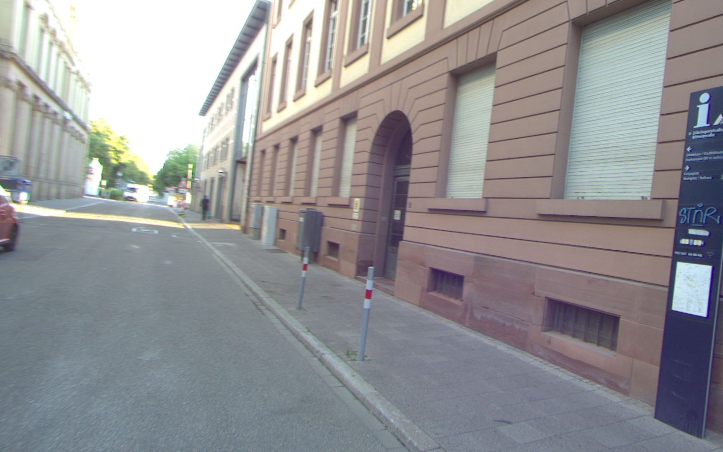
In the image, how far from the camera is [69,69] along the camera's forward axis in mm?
39851

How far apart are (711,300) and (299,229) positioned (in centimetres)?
1295

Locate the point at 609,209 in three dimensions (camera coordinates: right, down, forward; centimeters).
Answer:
(268, -17, 479)

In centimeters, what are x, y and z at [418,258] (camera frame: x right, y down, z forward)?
(104, 56, 834)

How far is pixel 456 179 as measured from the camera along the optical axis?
7.98m

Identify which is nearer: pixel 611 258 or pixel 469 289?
pixel 611 258

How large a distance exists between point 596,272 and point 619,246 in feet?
1.31

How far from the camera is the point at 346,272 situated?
37.6 ft

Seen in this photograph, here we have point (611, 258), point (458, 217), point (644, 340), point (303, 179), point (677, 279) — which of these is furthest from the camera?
point (303, 179)

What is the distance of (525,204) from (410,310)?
287cm

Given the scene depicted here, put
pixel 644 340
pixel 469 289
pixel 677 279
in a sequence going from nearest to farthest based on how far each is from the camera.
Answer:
pixel 677 279 → pixel 644 340 → pixel 469 289

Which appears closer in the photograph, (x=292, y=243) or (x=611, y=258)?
(x=611, y=258)

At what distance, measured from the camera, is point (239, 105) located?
31946 mm

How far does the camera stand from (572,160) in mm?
5649

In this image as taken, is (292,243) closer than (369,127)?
No

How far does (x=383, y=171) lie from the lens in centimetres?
1104

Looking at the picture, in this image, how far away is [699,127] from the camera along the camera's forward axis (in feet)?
12.4

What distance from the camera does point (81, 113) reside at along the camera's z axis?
156ft

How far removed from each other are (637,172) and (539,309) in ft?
6.25

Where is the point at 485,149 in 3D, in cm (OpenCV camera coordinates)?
(199, -119, 732)

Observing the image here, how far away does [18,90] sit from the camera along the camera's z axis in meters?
25.7

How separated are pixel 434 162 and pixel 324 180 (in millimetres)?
5966

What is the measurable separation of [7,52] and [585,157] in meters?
28.5
